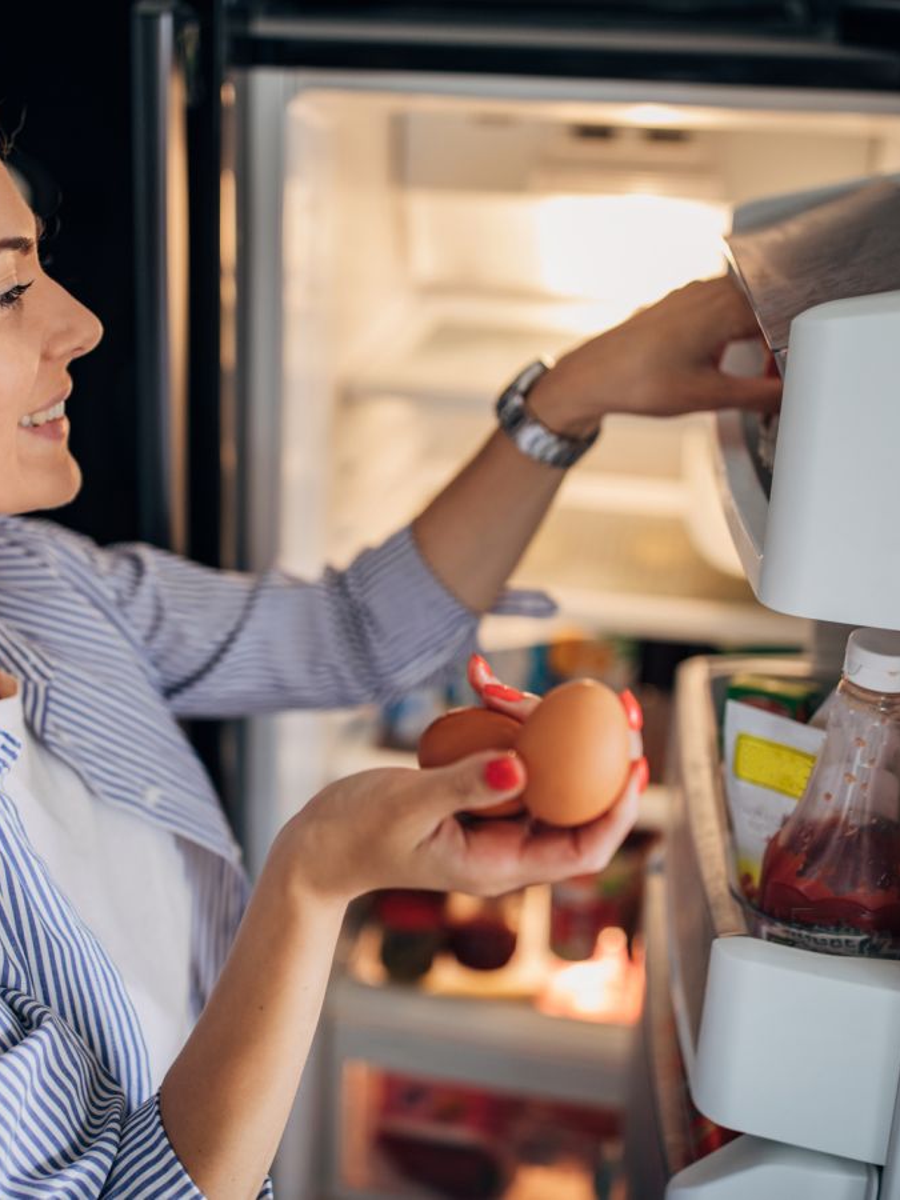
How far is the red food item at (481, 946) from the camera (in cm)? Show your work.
Endpoints: (444, 943), (517, 943)
Real size ≈ 9.6 cm
Size in pixels = 517 - 444 = 73 px
Focal length ≈ 1460 px
Distance from the camera = focal length · real size / size in pixels = 1460 · 9.6 / 73 = 192.0 cm
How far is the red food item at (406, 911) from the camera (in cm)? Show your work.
Endpoints: (373, 911), (446, 911)
Real size ≈ 9.7 cm
Size in pixels = 446 - 373 = 73 px
Distance from the camera = focal length · real size / size in pixels = 1460 · 9.7 / 73 = 194.0 cm
